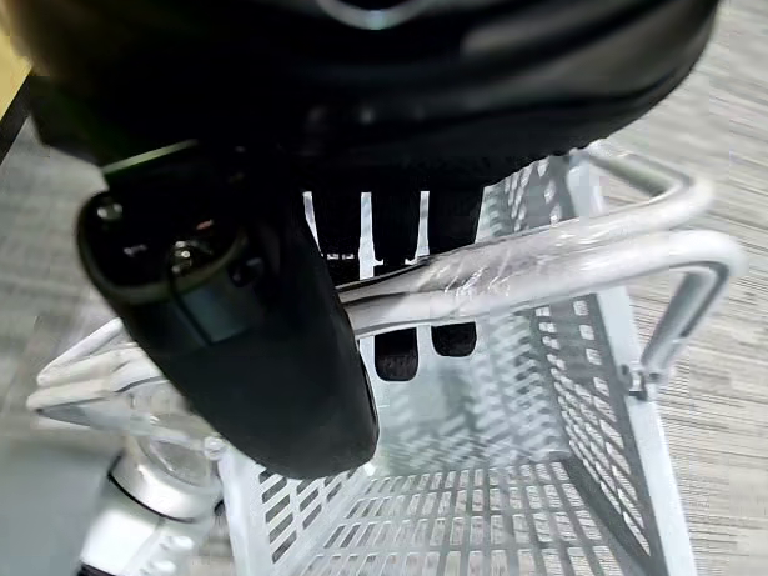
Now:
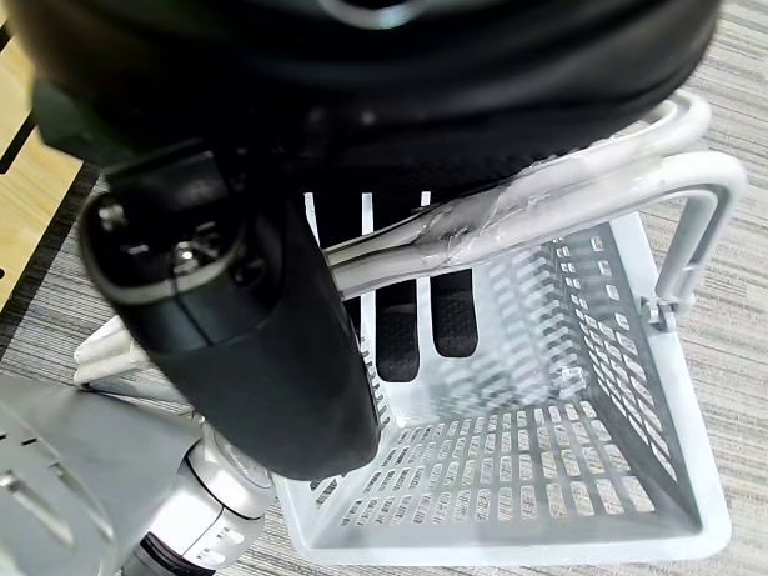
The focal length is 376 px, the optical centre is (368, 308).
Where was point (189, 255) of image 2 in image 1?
moved
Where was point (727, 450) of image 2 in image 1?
hidden
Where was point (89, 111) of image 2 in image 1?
on the gripper
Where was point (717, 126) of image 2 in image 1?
hidden
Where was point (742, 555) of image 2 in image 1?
hidden
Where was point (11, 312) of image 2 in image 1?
out of view
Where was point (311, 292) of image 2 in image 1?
on the gripper
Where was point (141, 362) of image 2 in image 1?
hidden
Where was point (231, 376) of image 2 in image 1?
on the gripper
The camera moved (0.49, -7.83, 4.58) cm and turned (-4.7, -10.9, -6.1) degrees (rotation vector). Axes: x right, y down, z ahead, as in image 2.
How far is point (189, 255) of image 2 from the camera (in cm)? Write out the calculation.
In image 1: it moved, so can't triangulate
Depth ≈ 5.5 cm
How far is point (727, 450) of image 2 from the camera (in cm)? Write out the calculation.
In image 1: hidden, so can't triangulate
Depth ≈ 59.9 cm
